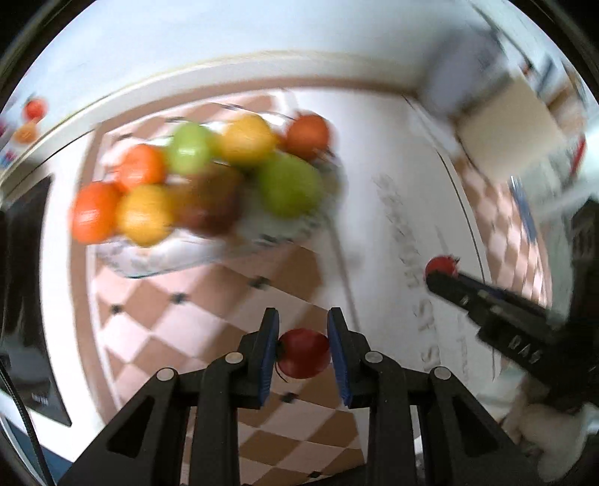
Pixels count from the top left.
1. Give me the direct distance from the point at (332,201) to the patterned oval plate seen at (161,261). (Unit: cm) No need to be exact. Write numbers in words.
twenty centimetres
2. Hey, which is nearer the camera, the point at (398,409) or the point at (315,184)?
the point at (398,409)
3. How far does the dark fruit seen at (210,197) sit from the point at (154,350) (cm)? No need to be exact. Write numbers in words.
seventeen centimetres
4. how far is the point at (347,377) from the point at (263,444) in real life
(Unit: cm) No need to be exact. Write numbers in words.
twenty-two centimetres
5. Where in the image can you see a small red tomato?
(304,353)
